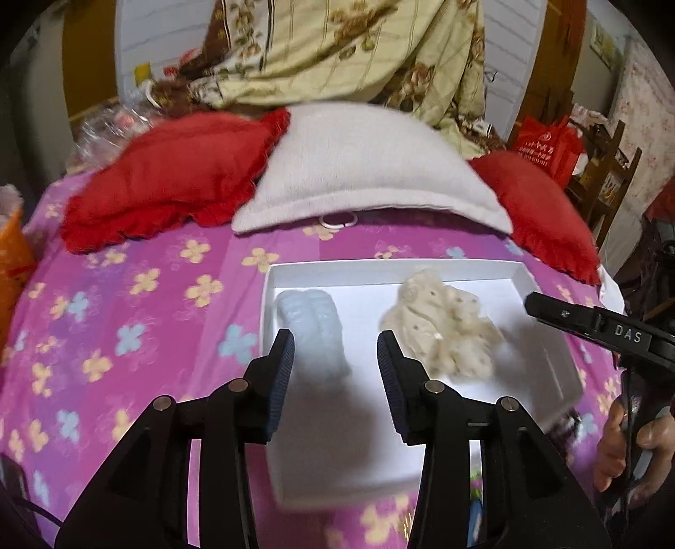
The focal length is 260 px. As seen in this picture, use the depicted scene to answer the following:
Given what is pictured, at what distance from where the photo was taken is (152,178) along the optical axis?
0.28 m

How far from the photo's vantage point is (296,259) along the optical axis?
29.6cm

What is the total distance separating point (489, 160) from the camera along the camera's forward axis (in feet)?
1.58

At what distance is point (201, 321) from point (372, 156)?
0.920 ft

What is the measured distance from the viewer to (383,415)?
19.1 cm

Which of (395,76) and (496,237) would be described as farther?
(395,76)

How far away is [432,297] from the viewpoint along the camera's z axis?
0.765 feet

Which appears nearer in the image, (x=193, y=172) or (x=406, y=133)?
(x=193, y=172)

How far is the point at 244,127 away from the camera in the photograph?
13.27 inches

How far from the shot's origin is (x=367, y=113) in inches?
14.16

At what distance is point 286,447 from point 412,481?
0.347 feet

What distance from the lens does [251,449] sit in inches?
6.35

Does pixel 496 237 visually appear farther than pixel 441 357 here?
Yes

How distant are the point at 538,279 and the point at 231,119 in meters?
0.57

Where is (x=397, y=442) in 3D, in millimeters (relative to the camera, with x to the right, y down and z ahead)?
(52, 135, 176)

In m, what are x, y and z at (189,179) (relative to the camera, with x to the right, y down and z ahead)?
(-0.196, -0.132, 0.297)

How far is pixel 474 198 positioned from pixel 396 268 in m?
0.19
